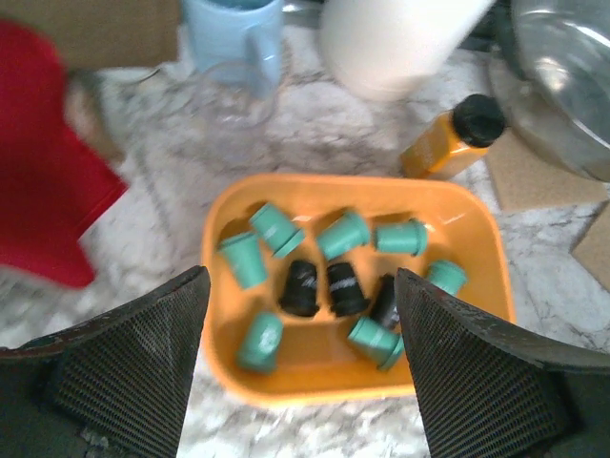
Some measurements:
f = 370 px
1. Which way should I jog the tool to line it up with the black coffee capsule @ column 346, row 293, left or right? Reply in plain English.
The side of the gripper that the black coffee capsule @ column 346, row 293 is on is the right.
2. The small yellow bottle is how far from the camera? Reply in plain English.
The camera is separated from the small yellow bottle by 30.4 cm.
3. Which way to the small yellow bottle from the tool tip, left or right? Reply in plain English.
In this image, the small yellow bottle sits on the gripper's right.
